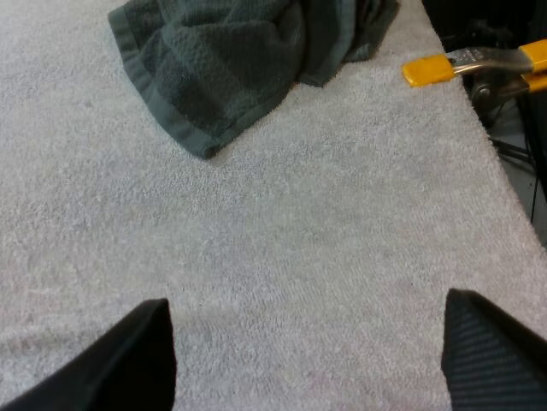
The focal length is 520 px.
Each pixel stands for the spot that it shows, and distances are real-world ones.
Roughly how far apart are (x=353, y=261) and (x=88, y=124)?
0.252 metres

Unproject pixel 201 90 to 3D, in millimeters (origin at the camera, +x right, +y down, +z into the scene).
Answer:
(-62, -97, 410)

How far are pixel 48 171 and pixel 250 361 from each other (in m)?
0.228

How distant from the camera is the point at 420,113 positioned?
378 millimetres

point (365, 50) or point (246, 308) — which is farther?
point (365, 50)

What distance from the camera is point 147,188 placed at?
1.231 feet

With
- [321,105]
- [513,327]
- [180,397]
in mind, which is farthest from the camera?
[321,105]

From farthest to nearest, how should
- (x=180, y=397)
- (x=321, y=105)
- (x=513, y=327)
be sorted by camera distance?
(x=321, y=105)
(x=180, y=397)
(x=513, y=327)

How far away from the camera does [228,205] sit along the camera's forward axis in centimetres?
35.5

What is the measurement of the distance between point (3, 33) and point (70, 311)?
1.182ft

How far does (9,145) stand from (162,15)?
170 mm

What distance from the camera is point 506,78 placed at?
408mm

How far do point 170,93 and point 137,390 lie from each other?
13.76 inches

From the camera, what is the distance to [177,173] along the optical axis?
1.248 ft

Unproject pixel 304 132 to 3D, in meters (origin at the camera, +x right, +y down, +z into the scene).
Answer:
(0.019, -0.060, 0.386)

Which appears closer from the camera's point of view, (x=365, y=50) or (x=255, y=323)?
(x=255, y=323)

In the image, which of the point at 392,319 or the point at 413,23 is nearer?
the point at 392,319

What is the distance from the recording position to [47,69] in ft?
1.590

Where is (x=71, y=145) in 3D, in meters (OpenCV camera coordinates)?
(-0.165, -0.053, 0.416)

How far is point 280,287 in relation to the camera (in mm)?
312

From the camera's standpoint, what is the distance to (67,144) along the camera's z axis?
41.8 cm

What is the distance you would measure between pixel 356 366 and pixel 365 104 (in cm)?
20.1

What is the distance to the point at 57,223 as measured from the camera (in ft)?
1.209
